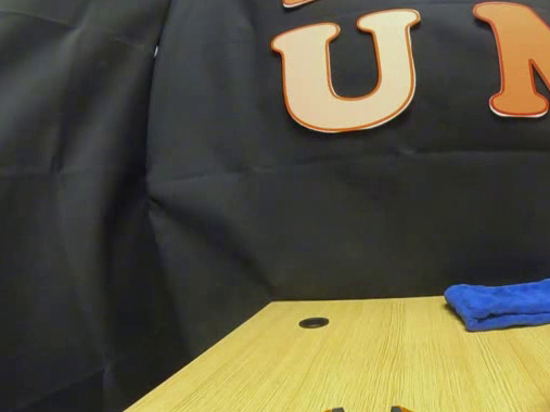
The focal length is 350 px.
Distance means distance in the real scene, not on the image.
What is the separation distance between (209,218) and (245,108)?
28.1 centimetres

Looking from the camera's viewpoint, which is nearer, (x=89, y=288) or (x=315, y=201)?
(x=89, y=288)

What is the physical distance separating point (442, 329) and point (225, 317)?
0.482 metres

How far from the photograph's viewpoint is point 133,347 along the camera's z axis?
0.589 m

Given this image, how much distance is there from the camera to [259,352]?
0.481 metres

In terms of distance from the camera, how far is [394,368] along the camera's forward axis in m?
0.372

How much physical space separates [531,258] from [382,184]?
34.6 centimetres

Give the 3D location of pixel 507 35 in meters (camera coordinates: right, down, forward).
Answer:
(0.416, -0.425, 0.506)

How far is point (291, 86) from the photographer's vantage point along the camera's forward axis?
71.0 centimetres

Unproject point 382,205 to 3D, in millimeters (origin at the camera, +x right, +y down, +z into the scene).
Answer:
(208, -4, 655)

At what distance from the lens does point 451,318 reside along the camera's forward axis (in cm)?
51.0

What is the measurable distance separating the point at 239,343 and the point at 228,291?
23.6 centimetres

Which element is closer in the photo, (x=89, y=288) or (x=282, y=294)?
(x=89, y=288)

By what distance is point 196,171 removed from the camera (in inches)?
29.45

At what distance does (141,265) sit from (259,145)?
1.216 feet

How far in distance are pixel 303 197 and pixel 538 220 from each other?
1.571 ft

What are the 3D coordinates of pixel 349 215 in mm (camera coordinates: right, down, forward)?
(148, 20, 681)

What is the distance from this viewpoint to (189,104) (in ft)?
2.445

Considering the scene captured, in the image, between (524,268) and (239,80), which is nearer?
(524,268)

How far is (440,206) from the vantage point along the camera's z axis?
0.609m

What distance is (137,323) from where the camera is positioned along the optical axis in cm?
61.9
